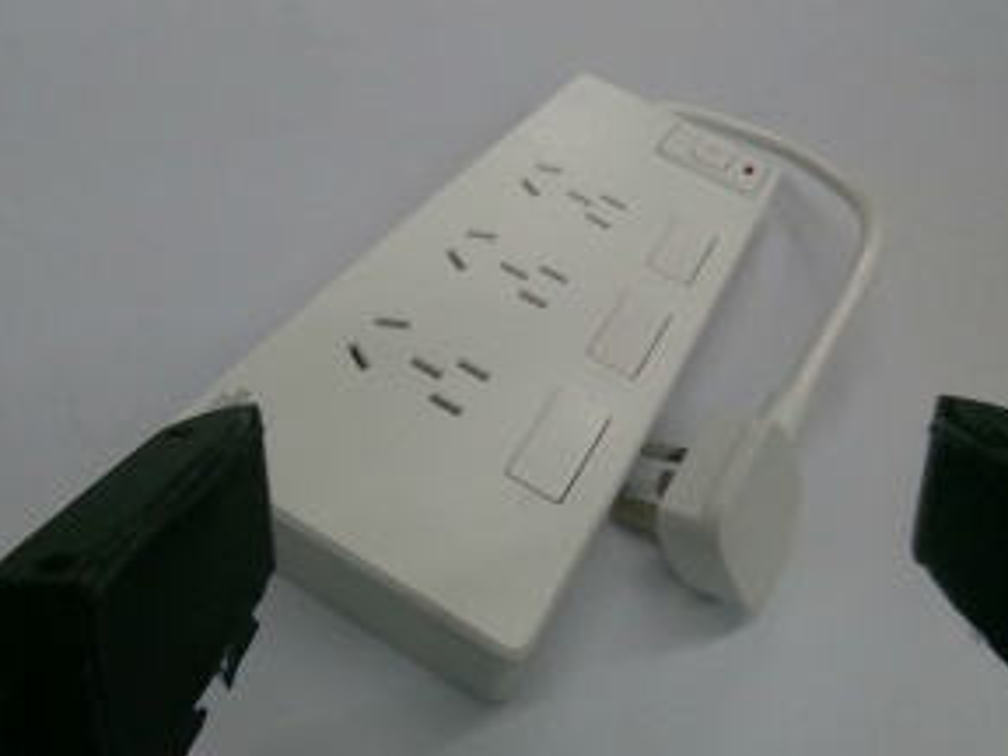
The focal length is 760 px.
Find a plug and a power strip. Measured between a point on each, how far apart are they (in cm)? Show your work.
Plug: at (719, 498), depth ~ 16.1 cm
Power strip: at (460, 383), depth ~ 17.7 cm
Offset in the image plane ~ 6.1 cm
Depth offset = 17.7 - 16.1 = 1.6 cm
Distance = sqrt(offset in the image plane**2 + depth offset**2) = sqrt(6.1**2 + 1.6**2) = 6.3 cm
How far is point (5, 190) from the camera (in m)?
0.218
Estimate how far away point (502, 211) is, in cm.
22.1
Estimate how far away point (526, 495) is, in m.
0.161
